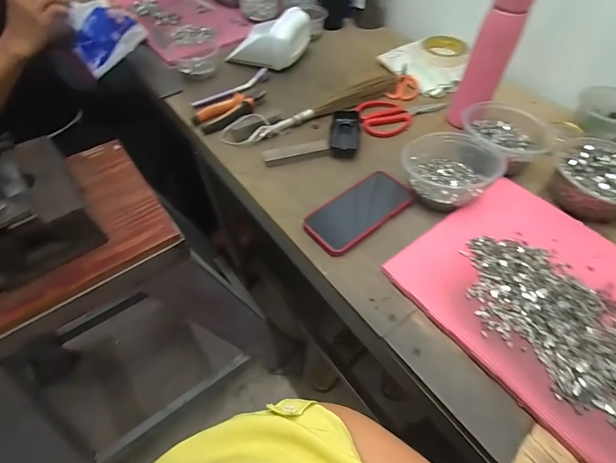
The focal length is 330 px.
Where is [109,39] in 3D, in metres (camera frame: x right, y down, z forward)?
(-0.409, -0.394, 0.686)

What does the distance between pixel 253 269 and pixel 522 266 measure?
0.80m

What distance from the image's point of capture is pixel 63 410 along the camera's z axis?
3.212ft

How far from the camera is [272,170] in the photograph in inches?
21.82

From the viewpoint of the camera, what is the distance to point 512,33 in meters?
0.50

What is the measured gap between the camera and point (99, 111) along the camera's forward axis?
0.98 metres

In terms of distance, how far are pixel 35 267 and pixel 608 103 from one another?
3.150 ft

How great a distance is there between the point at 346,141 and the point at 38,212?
0.46 meters

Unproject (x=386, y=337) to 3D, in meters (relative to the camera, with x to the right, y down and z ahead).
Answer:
(0.091, 0.123, 0.379)

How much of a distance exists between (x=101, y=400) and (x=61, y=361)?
0.17 m

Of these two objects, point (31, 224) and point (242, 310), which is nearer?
point (31, 224)

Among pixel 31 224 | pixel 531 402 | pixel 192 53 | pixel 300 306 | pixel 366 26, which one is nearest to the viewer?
pixel 531 402

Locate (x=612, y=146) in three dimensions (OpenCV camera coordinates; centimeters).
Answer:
(47.7, -13.2, 51.0)

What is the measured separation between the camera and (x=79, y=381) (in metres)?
1.02

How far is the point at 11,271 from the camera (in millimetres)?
453

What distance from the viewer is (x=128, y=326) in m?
1.12

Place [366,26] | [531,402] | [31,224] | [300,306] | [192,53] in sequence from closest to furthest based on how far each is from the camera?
[531,402], [31,224], [192,53], [366,26], [300,306]

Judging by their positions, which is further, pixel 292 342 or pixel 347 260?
pixel 292 342

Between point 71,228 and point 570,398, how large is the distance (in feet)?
2.06

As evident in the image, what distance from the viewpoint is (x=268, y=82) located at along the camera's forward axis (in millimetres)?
707

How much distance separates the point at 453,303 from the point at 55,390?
3.844 feet

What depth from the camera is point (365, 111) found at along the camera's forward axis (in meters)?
0.63

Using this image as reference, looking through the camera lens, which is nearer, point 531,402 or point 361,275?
point 531,402
